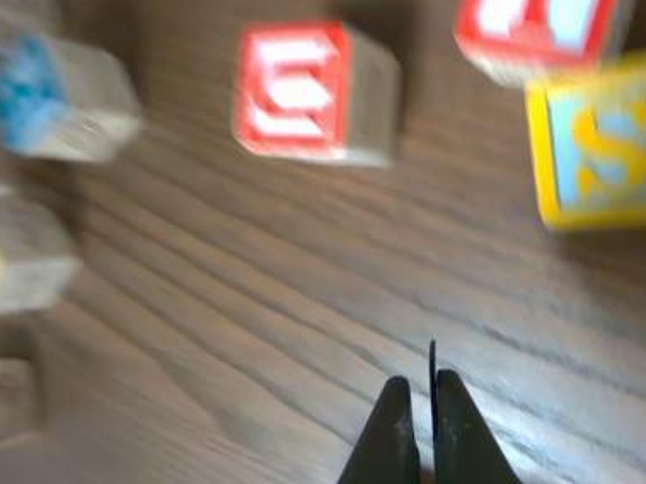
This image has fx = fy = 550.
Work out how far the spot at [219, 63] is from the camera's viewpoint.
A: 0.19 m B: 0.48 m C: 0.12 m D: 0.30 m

A

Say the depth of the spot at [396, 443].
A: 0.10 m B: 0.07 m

B

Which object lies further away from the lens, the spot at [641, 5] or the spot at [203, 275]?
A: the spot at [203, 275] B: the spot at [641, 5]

A

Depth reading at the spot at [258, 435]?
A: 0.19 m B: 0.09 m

A

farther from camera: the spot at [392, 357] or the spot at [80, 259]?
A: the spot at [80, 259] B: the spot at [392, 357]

A

